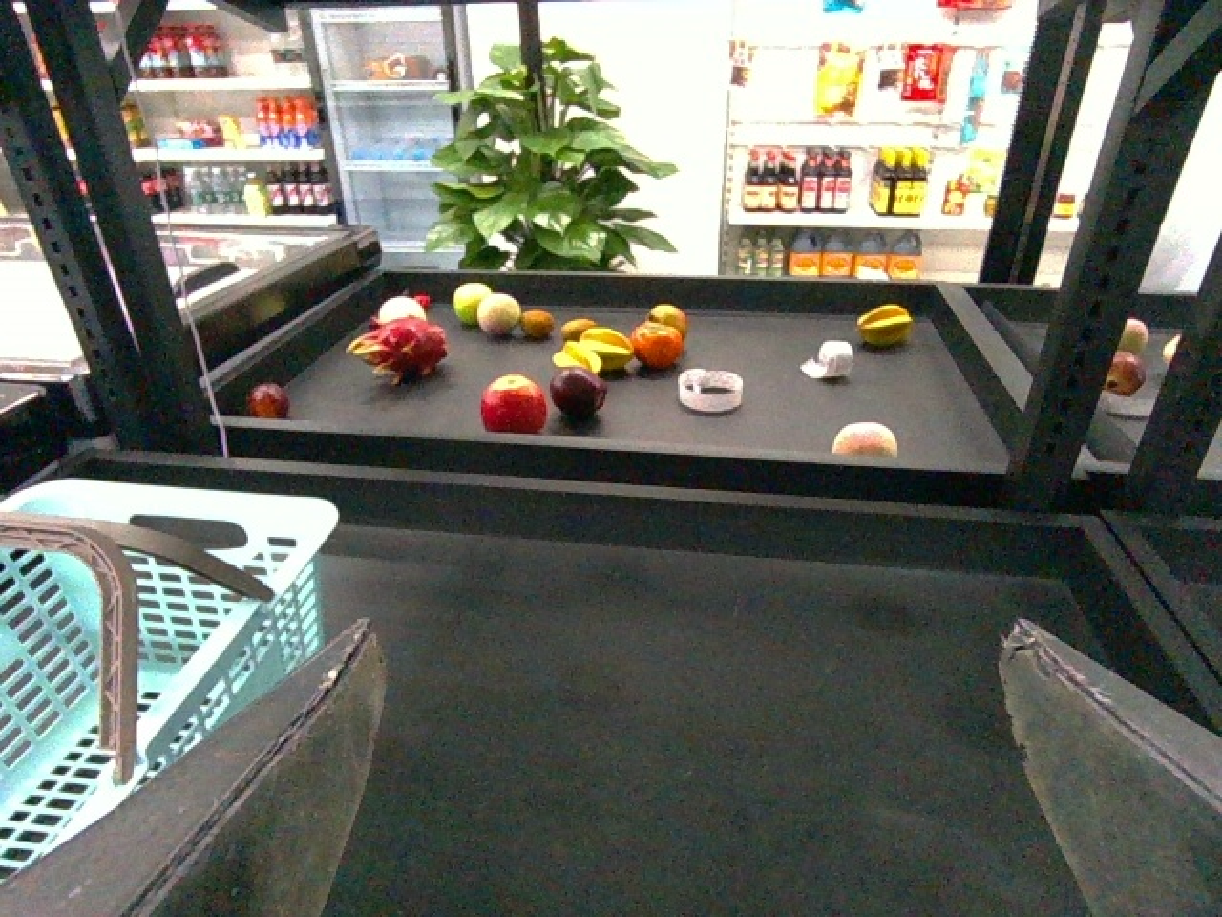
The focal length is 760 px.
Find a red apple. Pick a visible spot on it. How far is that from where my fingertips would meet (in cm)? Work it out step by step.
Where the fingertips would meet: at (671, 638), depth ≈ 10.0 cm
Red apple: at (516, 402), depth ≈ 106.6 cm
Ahead = object depth - fingertip depth = 106.6 - 10.0 = 96.6 cm
Right of the fingertips ≈ -14.1 cm
Down from the fingertips ≈ -11.4 cm
Distance = √(ahead² + right² + down²) = √(96.6² + (-14.1)² + (-11.4)²) = 98.3 cm
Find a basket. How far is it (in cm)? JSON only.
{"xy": [218, 648], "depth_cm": 47.5}
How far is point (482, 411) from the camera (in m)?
1.093
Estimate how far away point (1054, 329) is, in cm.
72.7
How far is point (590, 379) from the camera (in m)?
1.135
